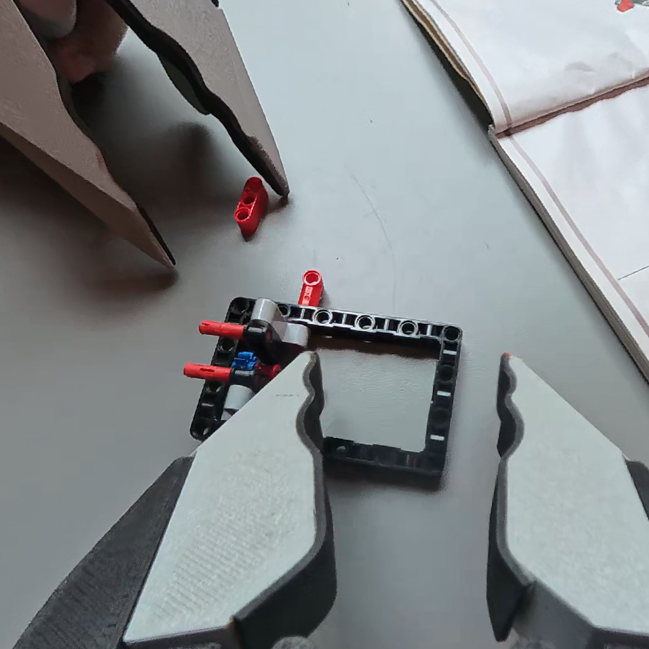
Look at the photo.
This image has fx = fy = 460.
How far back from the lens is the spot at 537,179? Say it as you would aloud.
Nineteen centimetres
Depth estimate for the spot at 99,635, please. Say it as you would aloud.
Six centimetres
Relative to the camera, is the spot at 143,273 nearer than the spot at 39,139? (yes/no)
No
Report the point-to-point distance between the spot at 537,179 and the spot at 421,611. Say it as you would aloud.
Seventeen centimetres
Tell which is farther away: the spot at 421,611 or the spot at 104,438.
The spot at 104,438
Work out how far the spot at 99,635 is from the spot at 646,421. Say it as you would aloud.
Sixteen centimetres
